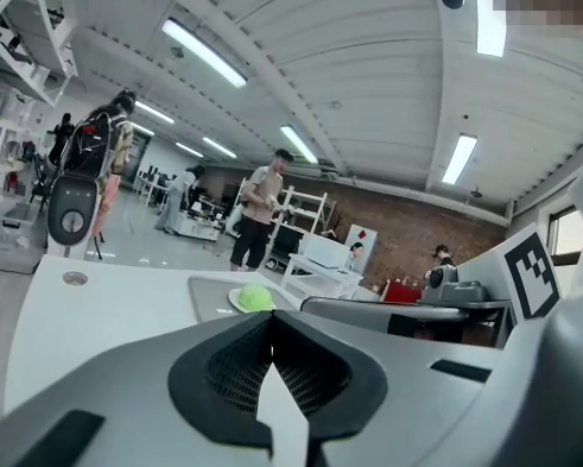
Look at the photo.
Comparing how far the cabbage seen at (x=254, y=296) and the spot at (x=299, y=201) are from the camera, the nearer is the cabbage seen at (x=254, y=296).
The camera sees the spot at (x=356, y=73) at a depth of 1.56 m.
The scene depth at the spot at (x=253, y=213) is 2.03 m.
In this image, the depth of the spot at (x=166, y=82) is roughly 2.26 m.
The camera is separated from the spot at (x=354, y=150) by 3.29 m.
